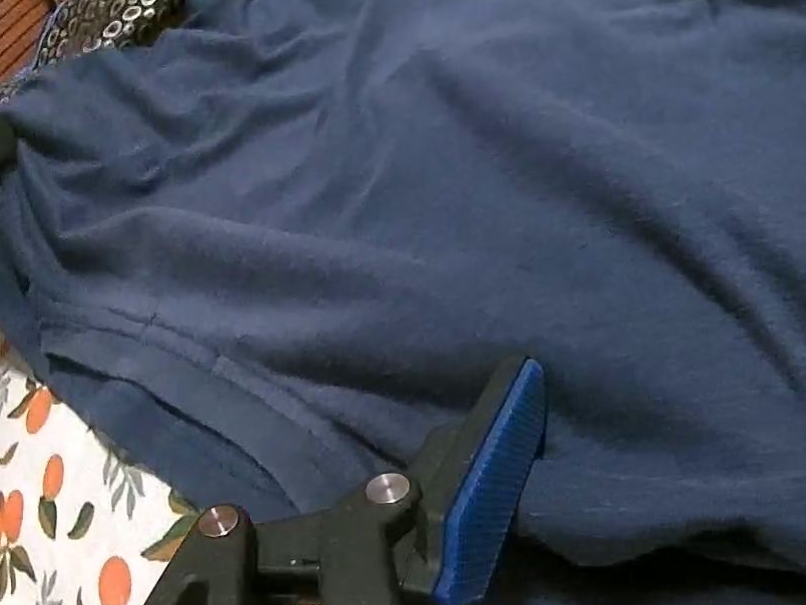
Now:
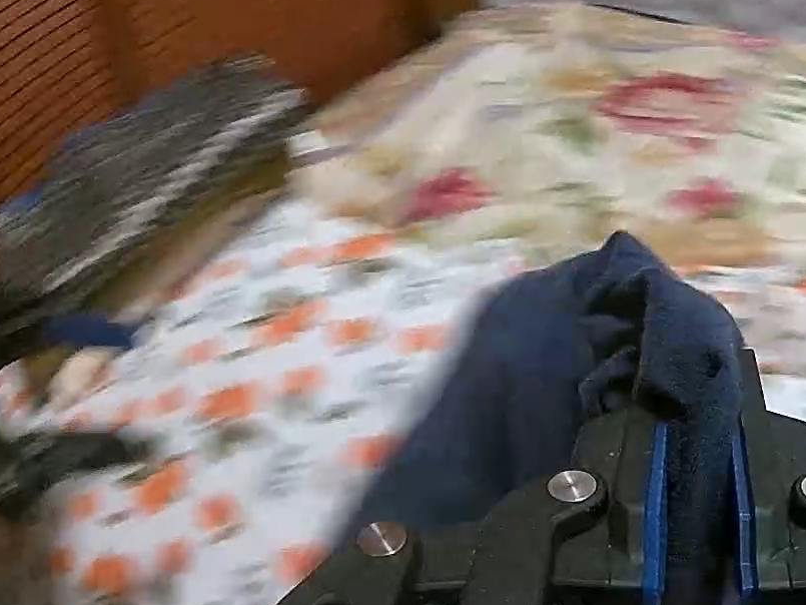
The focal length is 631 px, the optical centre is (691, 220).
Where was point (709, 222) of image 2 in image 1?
hidden
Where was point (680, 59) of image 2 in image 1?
out of view
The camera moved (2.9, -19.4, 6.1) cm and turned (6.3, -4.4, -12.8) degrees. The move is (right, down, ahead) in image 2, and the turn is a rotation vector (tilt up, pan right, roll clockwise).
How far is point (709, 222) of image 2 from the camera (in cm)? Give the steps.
Match in image 1: hidden, so can't triangulate
Estimated depth ≈ 80.4 cm
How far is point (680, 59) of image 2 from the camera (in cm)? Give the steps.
Match in image 1: out of view, so can't triangulate
Estimated depth ≈ 121.3 cm
